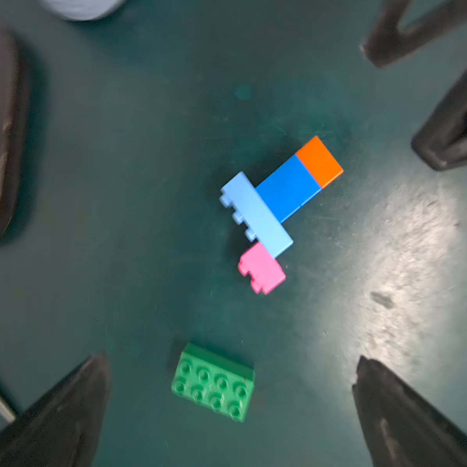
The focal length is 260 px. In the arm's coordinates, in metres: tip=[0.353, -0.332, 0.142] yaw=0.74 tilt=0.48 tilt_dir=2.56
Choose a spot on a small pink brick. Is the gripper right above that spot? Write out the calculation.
Small pink brick: pixel (256, 261)
Going straight down, the gripper lands at: (254, 289)
Gap right in the image ≈ 0.004 m
Gap up in the image ≈ 0.026 m
Image right, in the arm's axes = (cos(yaw), sin(yaw)) = (cos(0.74), sin(0.74)) = (0.738, 0.674)
Image up, in the arm's axes = (-sin(yaw), cos(yaw)) = (-0.674, 0.738)
Move = gap right · image right + gap up · image up = 0.004 · (0.738, 0.674) + 0.026 · (-0.674, 0.738) = (-0.015, 0.022) m
New position = tip + move = (0.353, -0.332) + (-0.015, 0.022) = (0.338, -0.310) m
Distance to move = √((-0.015)² + 0.022²) = 0.027 m
Lined up (within 0.02 m)? 0.027 ≥ 0.02, so no
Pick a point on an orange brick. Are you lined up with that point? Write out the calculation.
Orange brick: pixel (313, 154)
Going straight down, the gripper lands at: (254, 289)
Gap right in the image ≈ 0.043 m
Gap up in the image ≈ 0.096 m
Image right, in the arm's axes = (cos(yaw), sin(yaw)) = (cos(0.74), sin(0.74)) = (0.738, 0.674)
Image up, in the arm's axes = (-sin(yaw), cos(yaw)) = (-0.674, 0.738)
Move = gap right · image right + gap up · image up = 0.043 · (0.738, 0.674) + 0.096 · (-0.674, 0.738) = (-0.033, 0.100) m
New position = tip + move = (0.353, -0.332) + (-0.033, 0.100) = (0.320, -0.232) m
Distance to move = √((-0.033)² + 0.100²) = 0.105 m
Lined up (within 0.02 m)? 0.105 ≥ 0.02, so no
